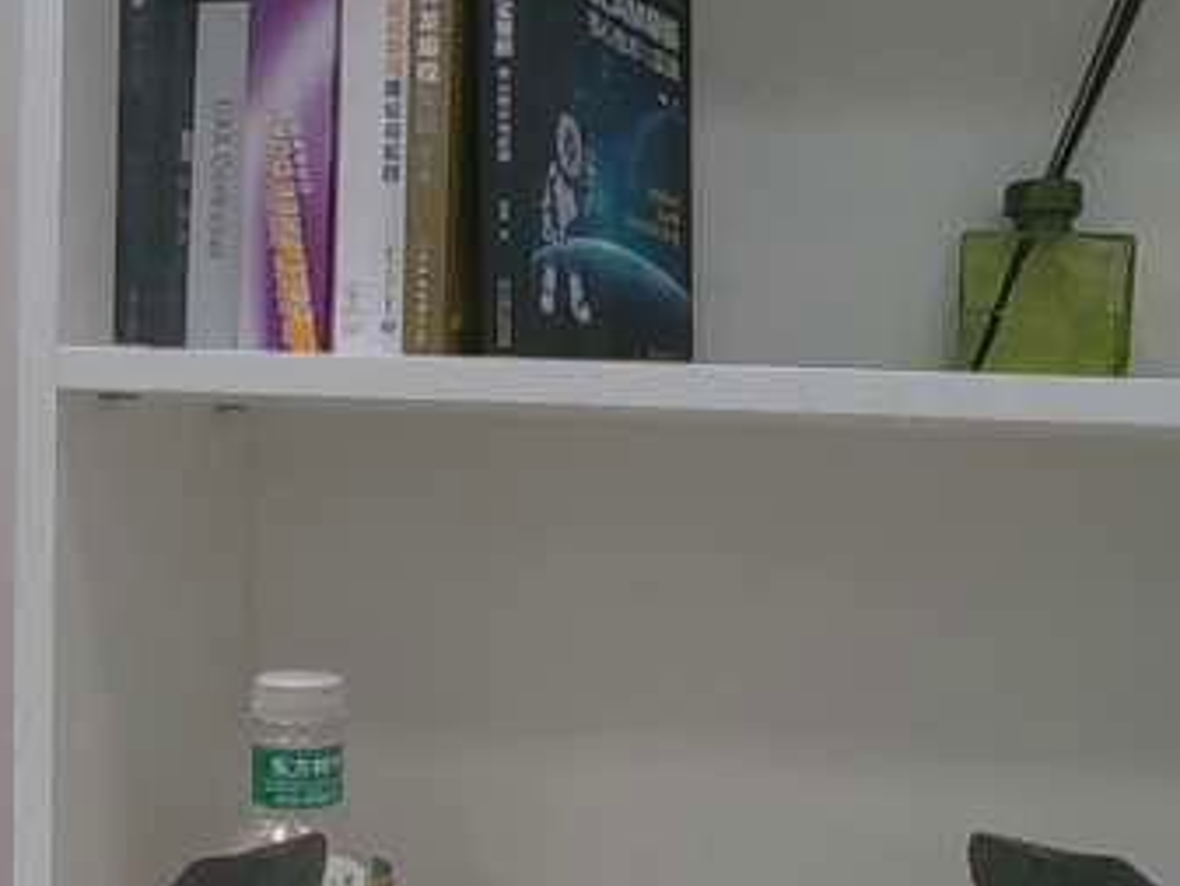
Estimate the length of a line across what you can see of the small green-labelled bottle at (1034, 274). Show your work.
Physical size ≈ 9.2 cm
Endpoints: (953, 269), (1131, 281)
Size in pixels = √((1131 - 953)² + (281 - 269)²) = 178 px
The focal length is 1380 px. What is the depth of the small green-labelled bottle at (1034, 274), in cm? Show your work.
Distance = focal length × physical size / size in pixels = 1380 × 9.2 / 178 = 71.3 cm
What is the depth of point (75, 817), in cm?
61.6
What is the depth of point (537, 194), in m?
0.62
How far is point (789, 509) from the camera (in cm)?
78.7
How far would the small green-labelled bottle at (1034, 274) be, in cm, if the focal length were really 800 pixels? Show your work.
Distance = focal length × physical size / size in pixels = 800 × 9.2 / 178 = 41.3 cm
